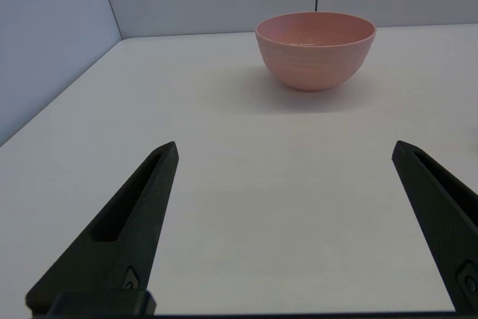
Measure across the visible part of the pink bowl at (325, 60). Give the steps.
Actual size ~ 12.7 cm
Edge pixels: (260, 51), (368, 51)
Size in pixels = 368 - 260 = 108 px
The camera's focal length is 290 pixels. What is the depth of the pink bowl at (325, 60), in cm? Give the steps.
Distance from the camera = focal length * actual size / size in pixels = 290 * 12.7 / 108 = 34.1 cm
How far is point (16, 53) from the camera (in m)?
0.34
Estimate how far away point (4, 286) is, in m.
0.19
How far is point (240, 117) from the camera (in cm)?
33.9
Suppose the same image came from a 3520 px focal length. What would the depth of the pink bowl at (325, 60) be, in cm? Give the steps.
Distance from the camera = focal length * actual size / size in pixels = 3520 * 12.7 / 108 = 413.9 cm
